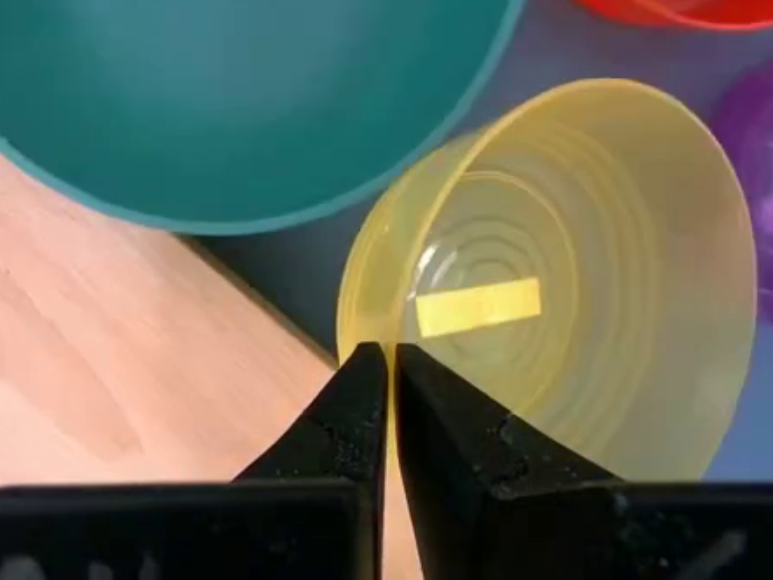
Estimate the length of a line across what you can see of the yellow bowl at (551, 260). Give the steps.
Actual size ≈ 9.4 cm
Opposite edges: (398, 182), (753, 330)
Apparent size = √((753 − 398)² + (330 − 182)²) = 385 px
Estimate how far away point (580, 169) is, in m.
0.142
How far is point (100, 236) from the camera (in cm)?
14.7
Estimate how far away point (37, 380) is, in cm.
15.3
